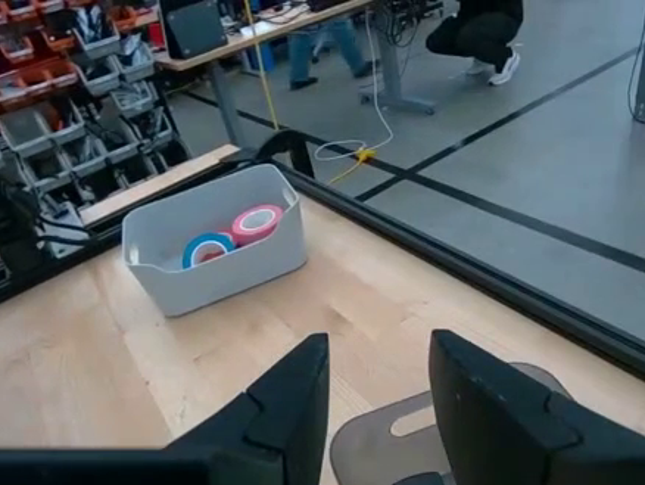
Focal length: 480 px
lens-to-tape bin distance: 59.2 cm
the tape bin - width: 18.3 cm
